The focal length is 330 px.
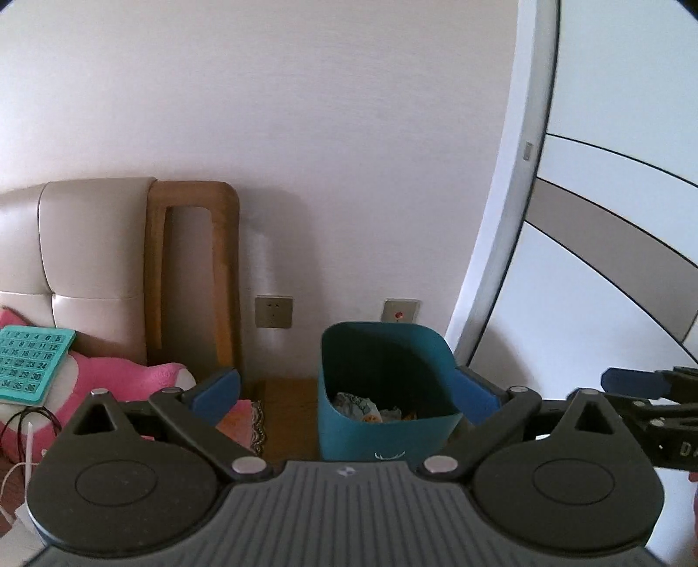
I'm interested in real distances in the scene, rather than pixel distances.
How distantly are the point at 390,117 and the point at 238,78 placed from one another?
0.920ft

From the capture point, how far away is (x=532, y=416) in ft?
0.26

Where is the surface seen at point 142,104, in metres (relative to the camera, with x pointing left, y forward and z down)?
(0.368, 0.438, -0.343)

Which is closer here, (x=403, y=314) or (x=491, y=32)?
(x=491, y=32)

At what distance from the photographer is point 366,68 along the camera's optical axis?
0.47 meters

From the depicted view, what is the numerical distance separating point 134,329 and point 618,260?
0.85 meters

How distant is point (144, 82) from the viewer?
1.364 feet

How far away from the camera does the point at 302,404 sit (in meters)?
0.74

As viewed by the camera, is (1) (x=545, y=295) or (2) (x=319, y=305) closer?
(1) (x=545, y=295)

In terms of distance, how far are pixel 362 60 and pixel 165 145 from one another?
1.268ft

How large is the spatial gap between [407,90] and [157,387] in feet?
2.27

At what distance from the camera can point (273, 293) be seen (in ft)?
2.25

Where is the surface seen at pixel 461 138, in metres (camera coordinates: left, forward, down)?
(-0.230, 0.552, -0.295)

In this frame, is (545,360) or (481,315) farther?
(481,315)

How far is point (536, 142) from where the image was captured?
1.635 ft

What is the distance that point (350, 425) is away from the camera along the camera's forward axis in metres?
0.39

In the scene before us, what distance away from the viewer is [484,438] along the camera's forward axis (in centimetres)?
6.8

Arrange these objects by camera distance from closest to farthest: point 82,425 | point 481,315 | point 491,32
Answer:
point 82,425, point 491,32, point 481,315

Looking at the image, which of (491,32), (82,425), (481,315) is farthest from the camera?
(481,315)

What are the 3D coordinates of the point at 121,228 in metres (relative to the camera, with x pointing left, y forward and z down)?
(0.385, 0.463, -0.109)

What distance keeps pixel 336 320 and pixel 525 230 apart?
0.46 meters

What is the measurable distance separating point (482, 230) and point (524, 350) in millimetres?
268

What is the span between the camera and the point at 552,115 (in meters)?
0.45
